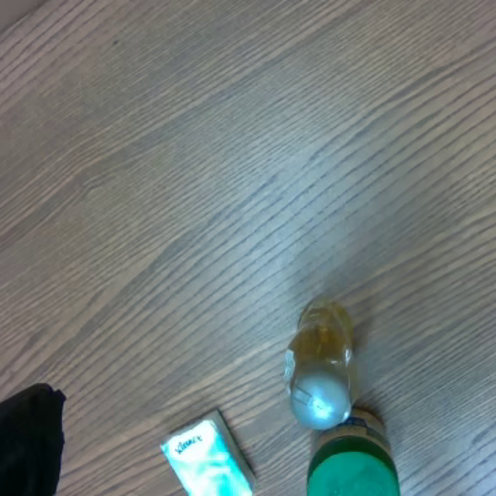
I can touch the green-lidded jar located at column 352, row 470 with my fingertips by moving four centimetres to the right, twenty centimetres down and fourteen centimetres forward.
